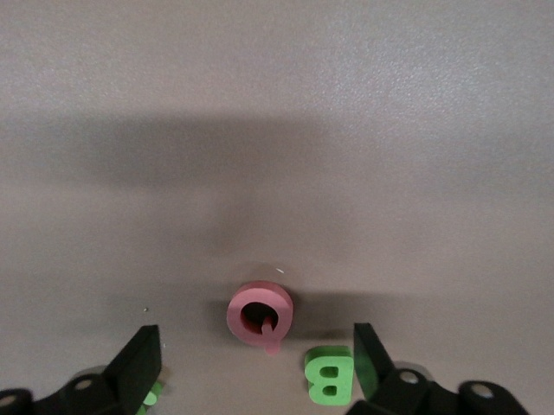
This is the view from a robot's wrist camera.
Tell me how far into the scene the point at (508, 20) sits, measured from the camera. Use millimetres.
130
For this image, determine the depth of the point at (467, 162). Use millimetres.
145
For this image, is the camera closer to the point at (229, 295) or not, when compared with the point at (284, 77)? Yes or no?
no
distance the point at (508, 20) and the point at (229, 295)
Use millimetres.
169
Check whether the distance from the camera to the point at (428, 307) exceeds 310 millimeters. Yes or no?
no
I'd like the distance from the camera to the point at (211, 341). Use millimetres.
176
